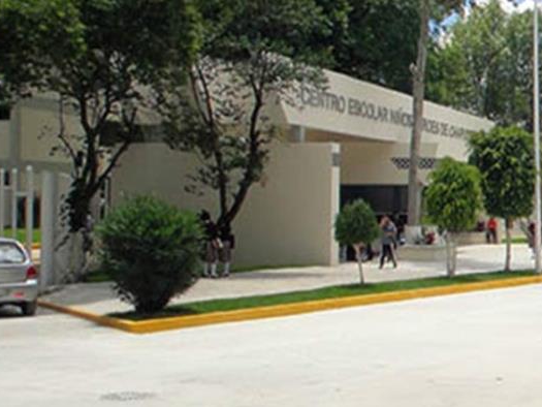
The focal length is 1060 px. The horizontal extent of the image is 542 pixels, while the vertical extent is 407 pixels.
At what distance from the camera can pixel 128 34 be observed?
2486cm

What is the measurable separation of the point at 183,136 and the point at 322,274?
547cm

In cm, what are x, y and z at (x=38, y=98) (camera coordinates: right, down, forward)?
(-1021, -461, 4663)

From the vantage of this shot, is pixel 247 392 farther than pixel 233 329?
No

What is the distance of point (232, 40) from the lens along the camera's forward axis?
2979 centimetres

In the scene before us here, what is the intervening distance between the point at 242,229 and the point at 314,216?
2655 mm

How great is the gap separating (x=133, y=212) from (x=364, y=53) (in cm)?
3507

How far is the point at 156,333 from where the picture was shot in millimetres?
17346

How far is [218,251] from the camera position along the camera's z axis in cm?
2856

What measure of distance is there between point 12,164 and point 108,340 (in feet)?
116

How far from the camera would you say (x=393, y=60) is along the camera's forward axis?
5351cm

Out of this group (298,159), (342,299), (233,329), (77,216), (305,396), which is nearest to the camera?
(305,396)

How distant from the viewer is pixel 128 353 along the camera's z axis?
47.8 ft

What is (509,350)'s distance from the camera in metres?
14.3

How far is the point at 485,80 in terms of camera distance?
76546 mm

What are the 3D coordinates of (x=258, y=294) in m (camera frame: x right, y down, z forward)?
(-0.27, 1.98, 22.94)

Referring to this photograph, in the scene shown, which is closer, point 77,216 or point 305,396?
point 305,396

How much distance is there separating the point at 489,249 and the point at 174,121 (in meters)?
21.3

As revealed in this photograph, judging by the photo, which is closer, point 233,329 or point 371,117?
point 233,329

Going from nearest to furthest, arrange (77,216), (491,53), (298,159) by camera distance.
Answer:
1. (77,216)
2. (298,159)
3. (491,53)

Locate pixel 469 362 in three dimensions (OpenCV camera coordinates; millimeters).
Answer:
(2470, 1975, 13165)

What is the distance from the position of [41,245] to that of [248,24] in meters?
9.62

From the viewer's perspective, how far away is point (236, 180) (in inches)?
1333
